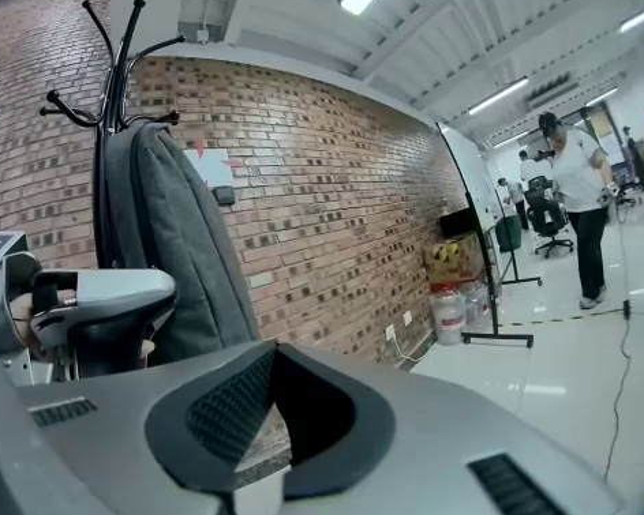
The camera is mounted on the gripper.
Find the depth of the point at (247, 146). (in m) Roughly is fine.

about 0.94 m

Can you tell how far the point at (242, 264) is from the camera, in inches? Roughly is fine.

about 34 in

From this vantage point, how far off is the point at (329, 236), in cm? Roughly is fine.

about 119 cm

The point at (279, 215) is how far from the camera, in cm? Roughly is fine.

about 101 cm

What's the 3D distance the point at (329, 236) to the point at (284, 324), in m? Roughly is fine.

about 0.55 m

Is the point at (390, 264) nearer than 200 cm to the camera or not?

yes

